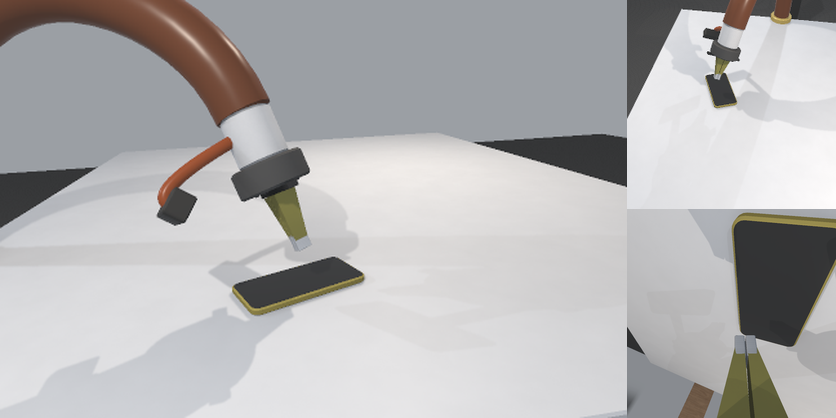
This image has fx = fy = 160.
- how much deeper in the frame is the spot at pixel 743,331 than the phone at 782,271
Answer in mm. Reply in plain English.
- The spot at pixel 743,331 sits deeper in the scene than the phone at 782,271, by 88 millimetres.
- Please give distance of the phone at 782,271 from the spot at pixel 639,238. Answer in mm. Reply in plain English.
- Measured point to point, the phone at 782,271 and the spot at pixel 639,238 are 138 millimetres apart.
- What is the distance between the camera and the spot at pixel 814,282? Answer in mm. Reply in plain English.
- Along the camera's viewing axis, the spot at pixel 814,282 is 116 millimetres out.
- Of the two, the spot at pixel 639,238 and the spot at pixel 813,281, which one is farther back? Reply in plain English.
- Checking the spot at pixel 639,238 against the spot at pixel 813,281, the farther from the camera turns out to be the spot at pixel 639,238.
- Tell me the distance between the camera and the spot at pixel 822,319. Answer in mm. Reply in plain English.
- The photo places the spot at pixel 822,319 at a depth of 153 millimetres.
- Quick one: the spot at pixel 706,253 or the spot at pixel 795,239, which is farther out from the camera? Reply in plain English.
- Depth comparison of the spot at pixel 795,239 and the spot at pixel 706,253: the farther is the spot at pixel 706,253.
